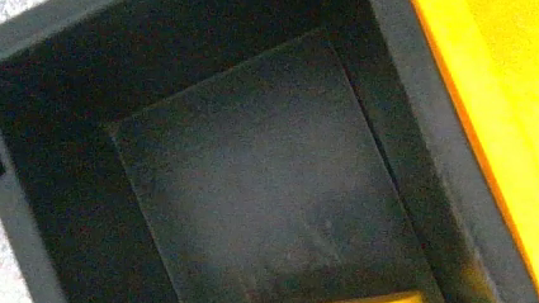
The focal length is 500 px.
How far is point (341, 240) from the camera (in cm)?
19.7
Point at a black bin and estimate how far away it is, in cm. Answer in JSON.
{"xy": [216, 135], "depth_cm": 20.3}
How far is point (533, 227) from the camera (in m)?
0.115
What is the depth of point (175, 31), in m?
0.157
